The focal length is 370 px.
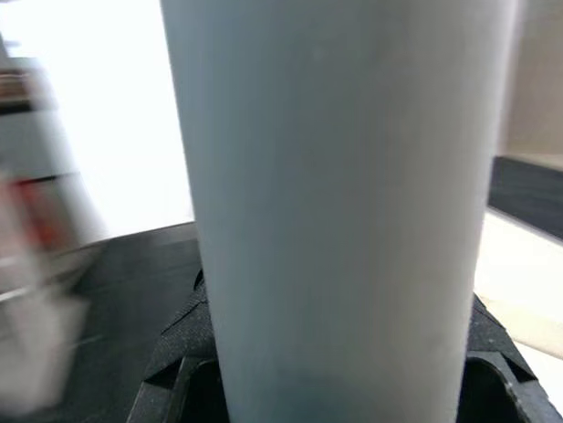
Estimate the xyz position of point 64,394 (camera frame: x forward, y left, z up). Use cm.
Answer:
(28.4, 16.6, -14.0)

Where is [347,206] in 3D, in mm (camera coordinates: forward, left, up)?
(48, -9, 1)

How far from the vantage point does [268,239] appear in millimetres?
52

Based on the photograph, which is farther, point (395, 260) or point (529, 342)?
point (529, 342)

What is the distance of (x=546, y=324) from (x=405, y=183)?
0.985 ft

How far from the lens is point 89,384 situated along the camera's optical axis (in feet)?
0.951

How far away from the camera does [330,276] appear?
0.168ft

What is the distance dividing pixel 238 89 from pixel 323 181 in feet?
0.052

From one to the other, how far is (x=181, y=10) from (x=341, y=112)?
0.025 meters

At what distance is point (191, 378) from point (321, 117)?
4.7 cm

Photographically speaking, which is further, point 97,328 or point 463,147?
point 97,328

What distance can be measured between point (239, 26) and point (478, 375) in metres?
0.069

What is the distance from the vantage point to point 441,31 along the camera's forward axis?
0.142ft

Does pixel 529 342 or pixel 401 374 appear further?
pixel 529 342

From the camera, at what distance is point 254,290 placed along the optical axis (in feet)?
0.182

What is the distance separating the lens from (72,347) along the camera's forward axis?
32.8cm

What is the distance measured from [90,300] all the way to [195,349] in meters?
0.384

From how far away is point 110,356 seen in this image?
316mm

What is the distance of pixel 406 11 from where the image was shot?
0.142 ft

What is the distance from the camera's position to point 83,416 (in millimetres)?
264

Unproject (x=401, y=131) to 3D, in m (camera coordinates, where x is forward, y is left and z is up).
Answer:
(0.046, -0.015, 0.010)
